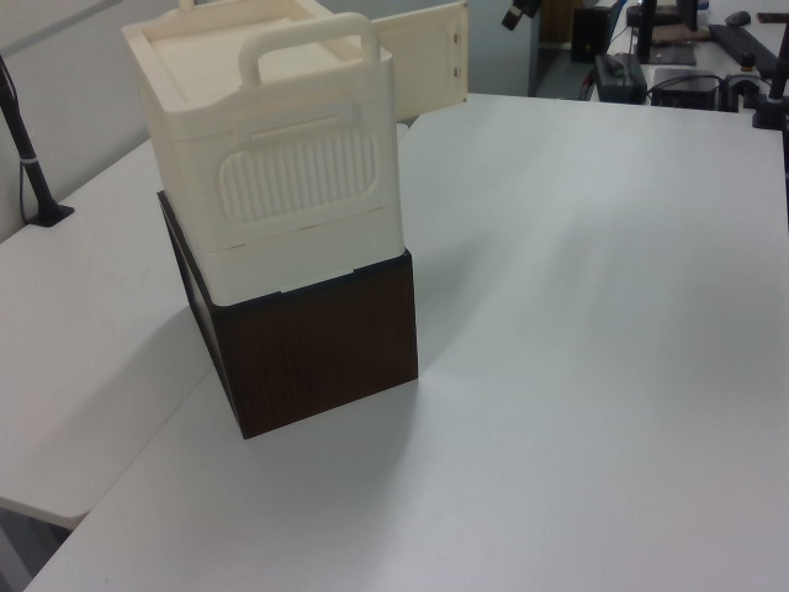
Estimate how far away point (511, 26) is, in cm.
114.8
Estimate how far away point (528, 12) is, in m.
1.22
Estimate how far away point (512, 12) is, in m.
1.14
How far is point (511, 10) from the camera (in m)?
1.14
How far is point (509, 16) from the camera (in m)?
1.14
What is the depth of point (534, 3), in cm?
121.2
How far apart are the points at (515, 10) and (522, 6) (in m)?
0.03
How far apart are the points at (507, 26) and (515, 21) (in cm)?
1.6
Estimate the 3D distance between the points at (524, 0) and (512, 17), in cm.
3.7
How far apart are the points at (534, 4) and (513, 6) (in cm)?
10.1
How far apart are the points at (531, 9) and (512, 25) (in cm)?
10.0
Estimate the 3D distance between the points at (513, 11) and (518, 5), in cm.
2.4
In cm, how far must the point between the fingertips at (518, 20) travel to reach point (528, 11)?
4.3
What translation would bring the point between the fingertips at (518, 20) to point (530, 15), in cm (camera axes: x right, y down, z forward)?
2.5, -1.9, 3.0
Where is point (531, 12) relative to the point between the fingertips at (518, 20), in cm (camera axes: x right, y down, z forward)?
2.7, -2.2, 2.7
